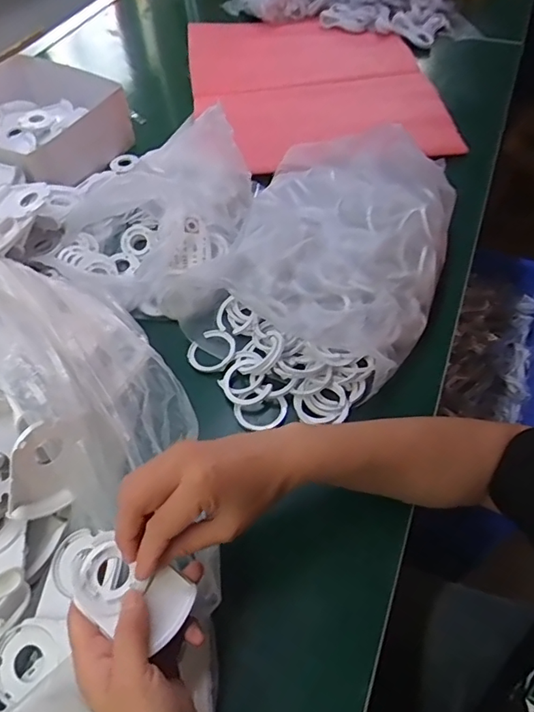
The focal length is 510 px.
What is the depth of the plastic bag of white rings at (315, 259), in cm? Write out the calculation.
Edge pixels: (443, 167), (234, 415)
Actual span ≈ 36.7 cm
Span in pixels = sqrt((443 - 234)^2 + (415 - 167)^2) = 324 px
Depth = focal length * actual span / span in pixels = 510 * 36.7 / 324 = 57.8 cm
